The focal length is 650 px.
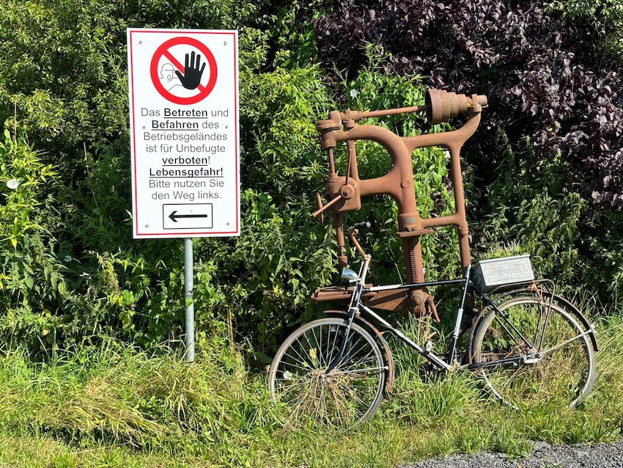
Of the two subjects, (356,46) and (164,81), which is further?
(356,46)

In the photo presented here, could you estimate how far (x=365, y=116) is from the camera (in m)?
4.24

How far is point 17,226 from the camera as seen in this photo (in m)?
4.47

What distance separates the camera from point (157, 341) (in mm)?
4625

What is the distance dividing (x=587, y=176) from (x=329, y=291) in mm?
2312

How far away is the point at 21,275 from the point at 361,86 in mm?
2840

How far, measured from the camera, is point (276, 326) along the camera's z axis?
188 inches

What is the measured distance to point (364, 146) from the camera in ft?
15.6

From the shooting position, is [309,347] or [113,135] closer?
[309,347]

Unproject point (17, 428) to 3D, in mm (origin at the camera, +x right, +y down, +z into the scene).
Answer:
(-1807, 1193, 4027)

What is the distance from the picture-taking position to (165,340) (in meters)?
4.72

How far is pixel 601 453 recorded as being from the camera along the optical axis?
3859mm

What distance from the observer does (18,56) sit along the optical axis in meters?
5.26

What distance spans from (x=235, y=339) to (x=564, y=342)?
2.31m

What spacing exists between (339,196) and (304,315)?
947 millimetres

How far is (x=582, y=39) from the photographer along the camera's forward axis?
555cm

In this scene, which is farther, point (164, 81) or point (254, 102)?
point (254, 102)

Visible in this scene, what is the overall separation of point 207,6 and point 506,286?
310 centimetres

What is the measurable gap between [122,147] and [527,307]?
10.7 feet

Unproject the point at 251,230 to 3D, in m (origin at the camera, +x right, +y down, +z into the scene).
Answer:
(-0.42, -0.02, 4.63)

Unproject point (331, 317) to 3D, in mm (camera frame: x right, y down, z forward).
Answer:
(131, 546, 4258)
